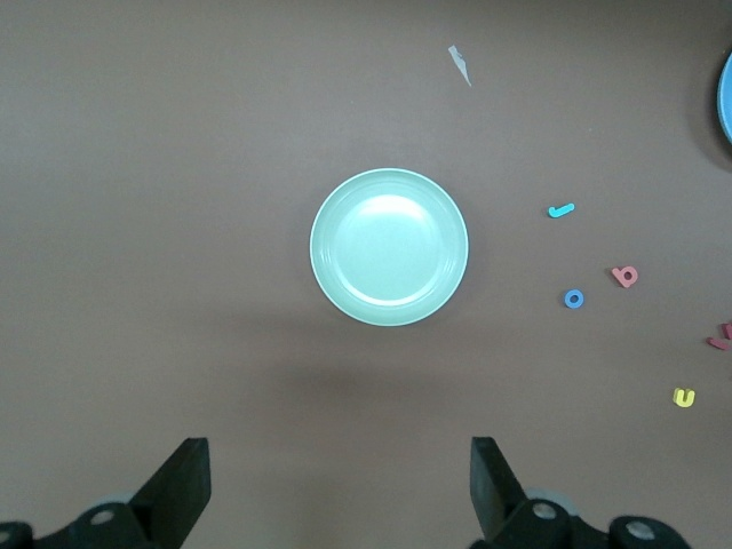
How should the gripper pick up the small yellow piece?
Pinch it gently by its sides

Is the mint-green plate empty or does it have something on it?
The mint-green plate is empty.

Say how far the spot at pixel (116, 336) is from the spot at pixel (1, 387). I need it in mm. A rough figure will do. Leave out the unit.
178

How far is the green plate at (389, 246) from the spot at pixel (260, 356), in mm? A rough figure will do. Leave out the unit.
228

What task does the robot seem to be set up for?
Probably picking up small pieces from the table

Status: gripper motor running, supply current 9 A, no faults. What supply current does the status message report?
9 A

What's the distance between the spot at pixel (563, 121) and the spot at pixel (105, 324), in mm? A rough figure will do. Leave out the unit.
657

